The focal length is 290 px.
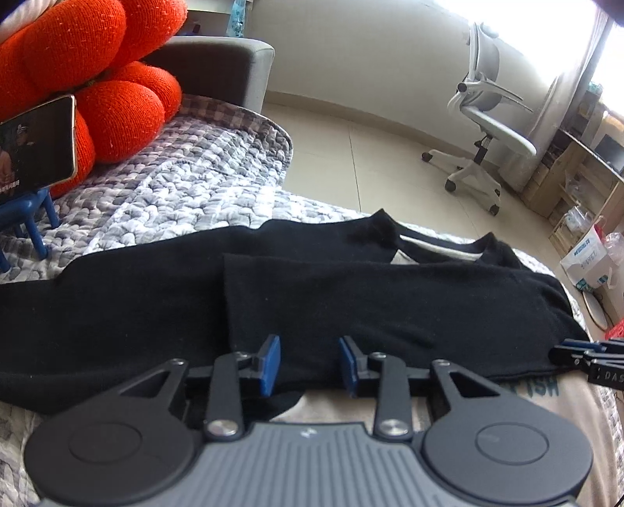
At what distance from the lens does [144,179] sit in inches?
10.14

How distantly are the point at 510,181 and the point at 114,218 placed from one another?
238.7cm

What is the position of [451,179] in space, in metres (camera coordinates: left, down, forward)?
(-0.767, -0.510, 1.360)

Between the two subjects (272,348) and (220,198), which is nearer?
(272,348)

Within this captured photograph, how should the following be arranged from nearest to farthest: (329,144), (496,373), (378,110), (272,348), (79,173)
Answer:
(272,348) < (496,373) < (79,173) < (329,144) < (378,110)

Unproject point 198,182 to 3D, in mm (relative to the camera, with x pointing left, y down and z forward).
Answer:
(121, -102, 295)

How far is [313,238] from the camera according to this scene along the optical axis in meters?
0.233

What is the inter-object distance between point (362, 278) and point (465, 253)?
0.494 ft

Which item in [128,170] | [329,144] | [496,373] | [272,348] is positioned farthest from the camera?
[329,144]

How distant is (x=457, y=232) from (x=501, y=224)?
1.601 ft

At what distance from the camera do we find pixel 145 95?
261mm

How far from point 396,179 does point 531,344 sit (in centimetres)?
124.6

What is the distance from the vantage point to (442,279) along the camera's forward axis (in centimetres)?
23.3

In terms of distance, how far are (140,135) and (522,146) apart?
156.0 cm

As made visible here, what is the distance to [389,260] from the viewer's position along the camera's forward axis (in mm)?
237

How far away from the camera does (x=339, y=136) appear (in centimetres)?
152.1

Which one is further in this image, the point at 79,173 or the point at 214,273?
the point at 79,173

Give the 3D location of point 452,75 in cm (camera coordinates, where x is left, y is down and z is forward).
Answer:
(-98.4, -135.7, 145.2)

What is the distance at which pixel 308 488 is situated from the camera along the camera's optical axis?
43mm

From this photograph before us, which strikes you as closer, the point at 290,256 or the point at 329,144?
the point at 290,256

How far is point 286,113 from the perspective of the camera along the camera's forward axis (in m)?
1.624

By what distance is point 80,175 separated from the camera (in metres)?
0.228

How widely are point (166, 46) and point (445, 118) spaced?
1.969 meters
